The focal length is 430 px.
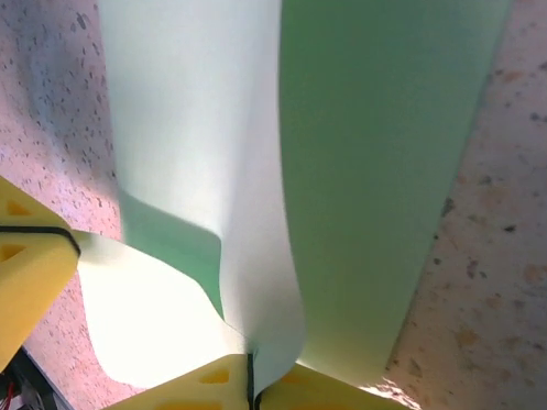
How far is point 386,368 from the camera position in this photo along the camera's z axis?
86 millimetres

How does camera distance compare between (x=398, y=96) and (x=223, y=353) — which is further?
(x=223, y=353)

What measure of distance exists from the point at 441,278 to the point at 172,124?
0.07m

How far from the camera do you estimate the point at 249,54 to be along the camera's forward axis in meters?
0.08

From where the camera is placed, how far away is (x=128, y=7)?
10.4 centimetres

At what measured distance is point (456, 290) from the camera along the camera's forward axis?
71 millimetres

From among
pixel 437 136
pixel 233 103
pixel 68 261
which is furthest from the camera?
pixel 68 261

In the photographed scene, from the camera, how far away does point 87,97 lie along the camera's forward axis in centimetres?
13.3

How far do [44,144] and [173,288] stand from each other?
9.1cm

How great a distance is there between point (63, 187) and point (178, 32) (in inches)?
4.17

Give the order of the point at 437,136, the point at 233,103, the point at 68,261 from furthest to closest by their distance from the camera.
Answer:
the point at 68,261, the point at 233,103, the point at 437,136

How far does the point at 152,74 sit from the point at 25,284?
0.06m

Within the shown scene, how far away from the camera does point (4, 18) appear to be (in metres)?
0.16

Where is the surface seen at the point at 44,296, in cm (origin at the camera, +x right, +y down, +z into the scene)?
(-6.1, 2.4, 11.0)

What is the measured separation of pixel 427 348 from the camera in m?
0.08

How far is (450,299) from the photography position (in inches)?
2.83

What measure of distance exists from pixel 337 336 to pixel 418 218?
1.38 inches

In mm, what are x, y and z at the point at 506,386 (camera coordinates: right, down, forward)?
(37, 29, 70)

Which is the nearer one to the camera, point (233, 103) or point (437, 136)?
point (437, 136)

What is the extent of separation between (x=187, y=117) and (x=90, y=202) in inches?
2.99

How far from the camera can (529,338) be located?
0.213 feet

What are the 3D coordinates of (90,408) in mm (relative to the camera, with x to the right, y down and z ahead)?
(-118, 132, 266)

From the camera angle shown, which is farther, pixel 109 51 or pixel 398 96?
pixel 109 51
